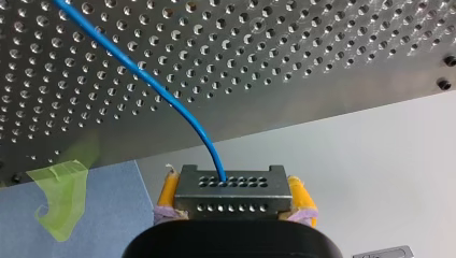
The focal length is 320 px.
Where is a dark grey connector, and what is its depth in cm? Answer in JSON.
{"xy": [231, 203], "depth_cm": 11.2}
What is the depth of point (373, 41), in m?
0.298
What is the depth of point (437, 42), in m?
0.305
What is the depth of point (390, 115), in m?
0.664
